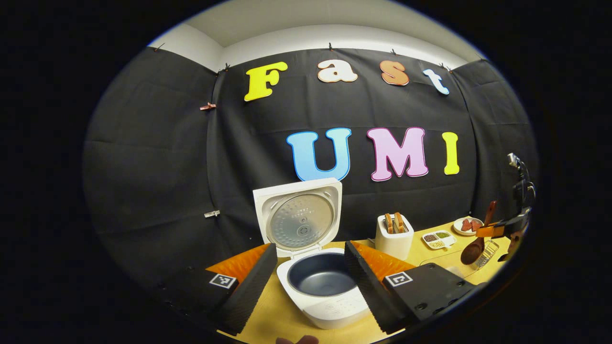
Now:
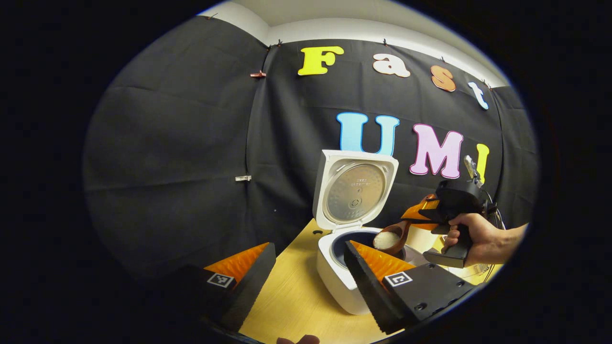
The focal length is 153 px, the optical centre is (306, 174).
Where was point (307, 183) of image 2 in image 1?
hidden
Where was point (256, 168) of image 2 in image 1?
[223, 202]
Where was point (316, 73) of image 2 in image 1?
[262, 96]
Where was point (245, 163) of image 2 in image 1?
[210, 199]
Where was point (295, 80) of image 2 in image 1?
[243, 108]
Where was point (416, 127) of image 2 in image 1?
[370, 133]
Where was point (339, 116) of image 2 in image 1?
[289, 139]
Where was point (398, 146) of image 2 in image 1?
[354, 157]
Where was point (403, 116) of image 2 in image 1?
[355, 124]
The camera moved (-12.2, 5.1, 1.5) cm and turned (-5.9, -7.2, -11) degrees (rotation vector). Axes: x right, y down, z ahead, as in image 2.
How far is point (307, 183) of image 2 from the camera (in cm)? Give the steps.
Same point in image 1: hidden, so can't triangulate
Estimated depth: about 83.7 cm
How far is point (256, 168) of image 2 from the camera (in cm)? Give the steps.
Same point in image 1: (223, 202)
Lens distortion: too large to triangulate
Estimated depth: about 87.7 cm
